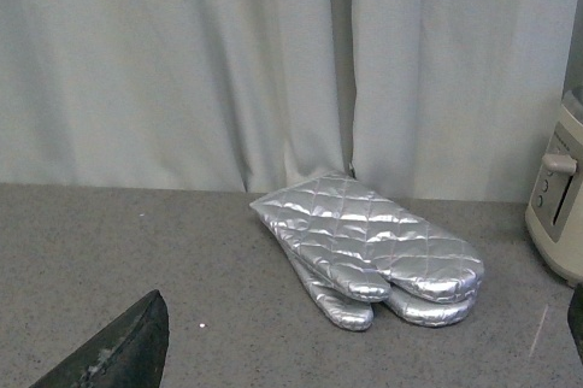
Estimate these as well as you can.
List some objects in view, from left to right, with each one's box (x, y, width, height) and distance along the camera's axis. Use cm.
1. silver quilted oven mitt: [252, 172, 231, 153], 54.6 cm
2. silver quilted oven mitt: [284, 248, 192, 83], 47.0 cm

